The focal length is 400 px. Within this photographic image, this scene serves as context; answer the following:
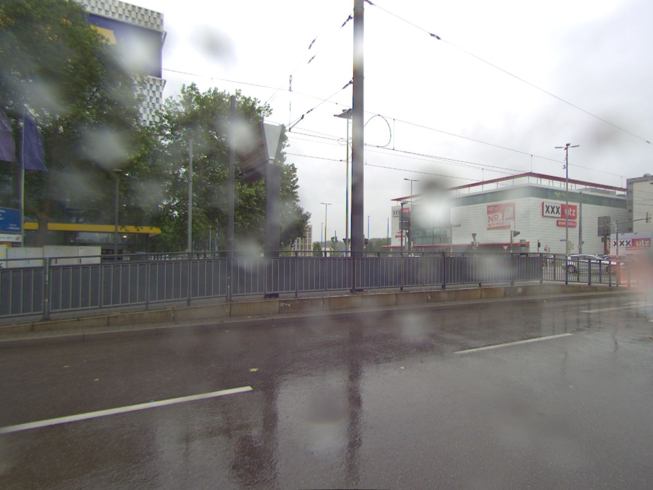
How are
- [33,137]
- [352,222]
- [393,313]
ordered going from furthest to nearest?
[33,137]
[352,222]
[393,313]

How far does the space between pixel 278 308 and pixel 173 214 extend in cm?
3262

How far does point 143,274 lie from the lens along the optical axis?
23.7 feet

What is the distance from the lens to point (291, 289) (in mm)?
8615

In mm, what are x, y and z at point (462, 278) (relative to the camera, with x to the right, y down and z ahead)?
(3826, 903, 11076)

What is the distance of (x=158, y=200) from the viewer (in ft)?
120

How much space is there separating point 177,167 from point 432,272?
1486 inches

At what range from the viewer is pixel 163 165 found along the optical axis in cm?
3312

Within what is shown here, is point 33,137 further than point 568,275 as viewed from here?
Yes

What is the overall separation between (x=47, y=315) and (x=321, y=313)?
4.59m

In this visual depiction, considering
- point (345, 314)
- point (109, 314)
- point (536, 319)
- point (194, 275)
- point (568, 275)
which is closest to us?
point (109, 314)

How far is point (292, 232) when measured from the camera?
57707mm

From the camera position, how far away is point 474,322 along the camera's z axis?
437 inches

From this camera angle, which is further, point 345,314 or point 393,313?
point 393,313

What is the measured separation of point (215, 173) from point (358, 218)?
28.0m

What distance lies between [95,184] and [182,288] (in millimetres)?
28681

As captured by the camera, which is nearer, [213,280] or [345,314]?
[213,280]

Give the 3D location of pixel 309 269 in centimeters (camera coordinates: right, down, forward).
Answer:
(-36, 51, 875)

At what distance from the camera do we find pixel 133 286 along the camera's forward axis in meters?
7.15

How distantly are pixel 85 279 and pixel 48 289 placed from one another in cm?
52

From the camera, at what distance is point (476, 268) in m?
11.2

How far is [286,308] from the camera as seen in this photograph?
327 inches

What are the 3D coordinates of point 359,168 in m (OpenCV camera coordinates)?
(0.82, -1.80, 9.78)
